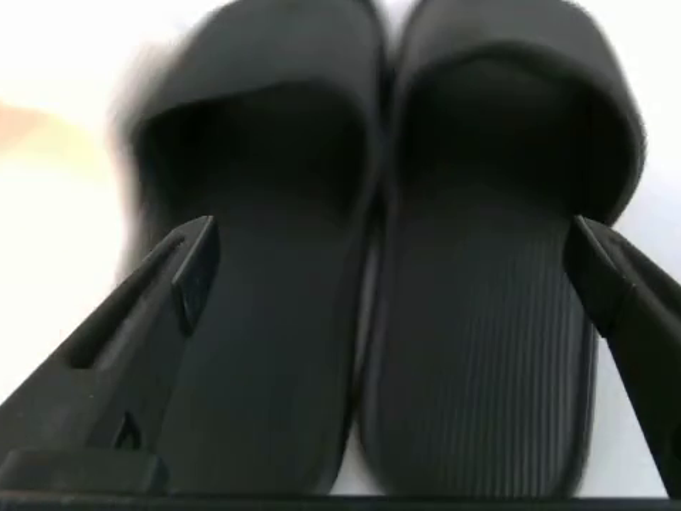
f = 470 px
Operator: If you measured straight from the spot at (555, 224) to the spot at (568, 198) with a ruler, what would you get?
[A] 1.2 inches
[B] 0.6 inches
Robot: [B] 0.6 inches
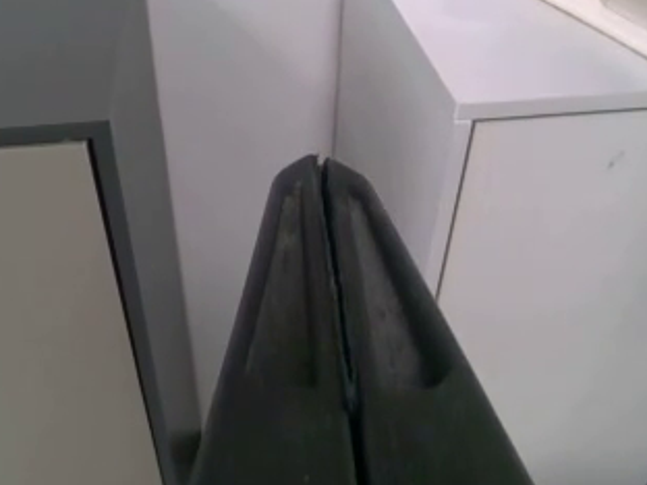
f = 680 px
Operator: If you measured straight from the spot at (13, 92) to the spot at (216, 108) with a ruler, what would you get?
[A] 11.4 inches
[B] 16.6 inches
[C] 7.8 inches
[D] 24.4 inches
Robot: [A] 11.4 inches
